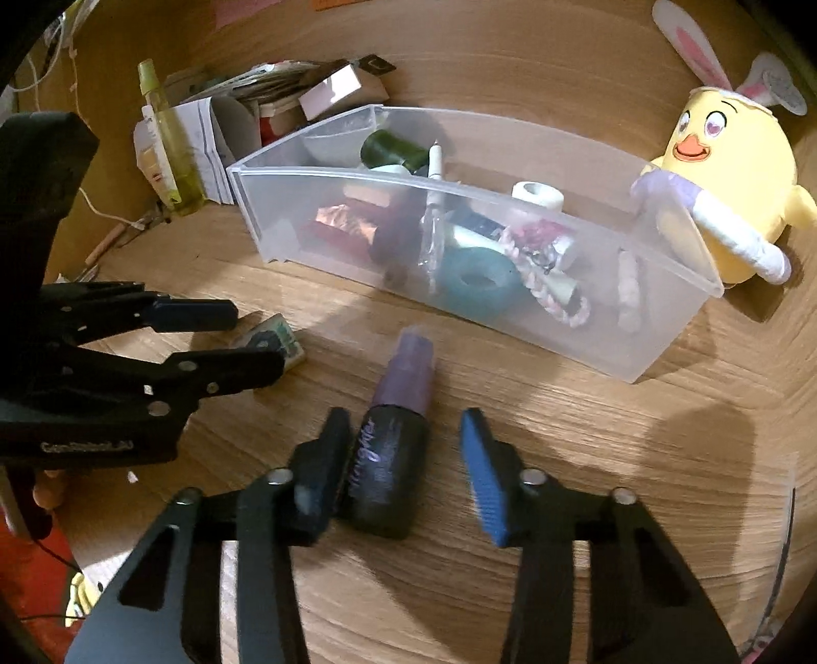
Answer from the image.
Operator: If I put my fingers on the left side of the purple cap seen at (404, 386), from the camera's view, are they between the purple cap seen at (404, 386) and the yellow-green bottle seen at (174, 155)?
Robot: yes
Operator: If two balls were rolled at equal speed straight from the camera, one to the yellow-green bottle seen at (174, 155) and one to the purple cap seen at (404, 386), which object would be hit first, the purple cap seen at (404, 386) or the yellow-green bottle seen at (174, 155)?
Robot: the purple cap
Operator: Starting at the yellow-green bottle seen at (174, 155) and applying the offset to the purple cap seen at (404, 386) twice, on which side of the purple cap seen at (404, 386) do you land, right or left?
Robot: right
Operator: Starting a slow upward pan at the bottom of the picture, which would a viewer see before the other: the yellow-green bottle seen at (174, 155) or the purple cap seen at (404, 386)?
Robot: the purple cap
